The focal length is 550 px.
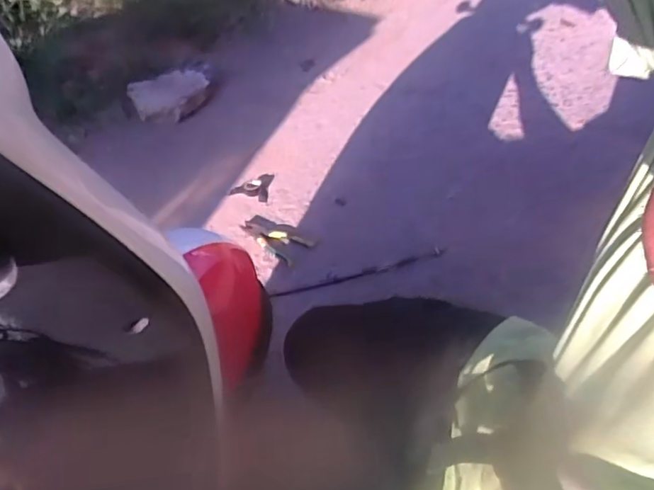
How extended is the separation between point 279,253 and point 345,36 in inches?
46.85

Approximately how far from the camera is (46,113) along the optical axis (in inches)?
63.87

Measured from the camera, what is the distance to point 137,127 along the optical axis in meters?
1.660

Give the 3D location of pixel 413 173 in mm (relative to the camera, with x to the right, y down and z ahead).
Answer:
(228, -188, 1453)

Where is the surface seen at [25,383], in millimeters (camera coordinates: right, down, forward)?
(-235, 108, 430)

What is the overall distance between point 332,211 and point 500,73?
34.64 inches

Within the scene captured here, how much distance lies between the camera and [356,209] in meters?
1.363

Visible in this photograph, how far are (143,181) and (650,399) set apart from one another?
161.0 cm

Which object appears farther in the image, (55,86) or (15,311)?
(55,86)

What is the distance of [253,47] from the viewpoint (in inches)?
77.60

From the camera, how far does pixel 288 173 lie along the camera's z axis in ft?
5.016

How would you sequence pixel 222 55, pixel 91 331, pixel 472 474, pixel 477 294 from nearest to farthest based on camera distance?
pixel 91 331 → pixel 472 474 → pixel 477 294 → pixel 222 55

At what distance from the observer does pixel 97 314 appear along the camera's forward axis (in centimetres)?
40.3

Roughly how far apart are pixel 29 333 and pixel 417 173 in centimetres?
118.5

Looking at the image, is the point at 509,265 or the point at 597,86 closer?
the point at 509,265

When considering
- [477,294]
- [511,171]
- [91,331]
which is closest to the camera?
[91,331]

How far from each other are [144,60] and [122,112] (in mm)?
257

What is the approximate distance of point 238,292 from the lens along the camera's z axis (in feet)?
2.652

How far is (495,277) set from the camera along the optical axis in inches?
46.85

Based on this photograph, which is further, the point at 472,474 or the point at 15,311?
the point at 472,474

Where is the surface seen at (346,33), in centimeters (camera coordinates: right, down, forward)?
(7.7, -82.4, 214.4)

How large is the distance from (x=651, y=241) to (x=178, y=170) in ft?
5.565

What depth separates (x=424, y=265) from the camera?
4.061 feet
